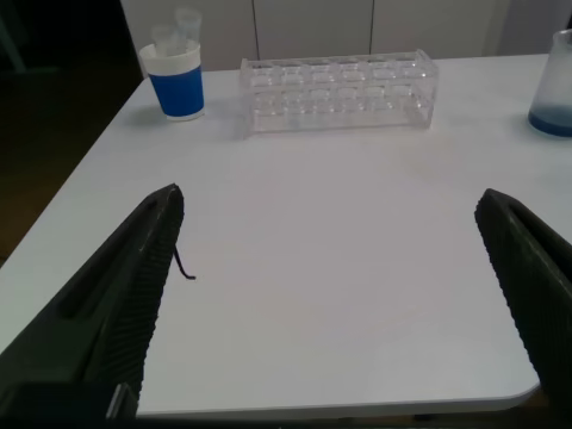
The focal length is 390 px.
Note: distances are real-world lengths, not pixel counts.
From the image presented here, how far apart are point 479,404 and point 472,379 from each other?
0.01 metres

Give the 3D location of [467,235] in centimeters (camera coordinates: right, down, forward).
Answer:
(16.3, 1.9, 34.1)

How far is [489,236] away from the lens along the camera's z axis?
110 millimetres

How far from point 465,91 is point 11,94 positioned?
3.01m

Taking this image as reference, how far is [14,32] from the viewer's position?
114.17 inches

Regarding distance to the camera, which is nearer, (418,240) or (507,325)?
(507,325)

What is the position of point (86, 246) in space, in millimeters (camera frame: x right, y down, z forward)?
(-186, 29, 361)

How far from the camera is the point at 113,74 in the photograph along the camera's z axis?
9.091 feet

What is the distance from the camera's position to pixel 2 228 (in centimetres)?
158.1

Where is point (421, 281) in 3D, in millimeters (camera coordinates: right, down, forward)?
(108, 54, 305)

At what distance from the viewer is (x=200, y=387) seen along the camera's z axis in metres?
0.25

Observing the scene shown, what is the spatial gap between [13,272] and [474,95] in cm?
60.1

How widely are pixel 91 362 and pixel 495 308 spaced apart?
0.955ft

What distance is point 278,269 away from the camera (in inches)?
12.76

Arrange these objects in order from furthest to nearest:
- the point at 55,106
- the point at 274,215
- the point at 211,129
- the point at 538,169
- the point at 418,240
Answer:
1. the point at 55,106
2. the point at 211,129
3. the point at 538,169
4. the point at 274,215
5. the point at 418,240

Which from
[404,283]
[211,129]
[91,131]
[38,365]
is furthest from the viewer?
[91,131]

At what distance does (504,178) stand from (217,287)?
31.5 centimetres

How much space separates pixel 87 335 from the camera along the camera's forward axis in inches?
2.70

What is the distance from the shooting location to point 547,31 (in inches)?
46.01

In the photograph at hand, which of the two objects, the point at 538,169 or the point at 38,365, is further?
the point at 538,169

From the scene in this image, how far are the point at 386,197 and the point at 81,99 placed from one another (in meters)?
2.63

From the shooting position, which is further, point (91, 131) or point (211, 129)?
point (91, 131)

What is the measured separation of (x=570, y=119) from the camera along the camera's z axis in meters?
0.44
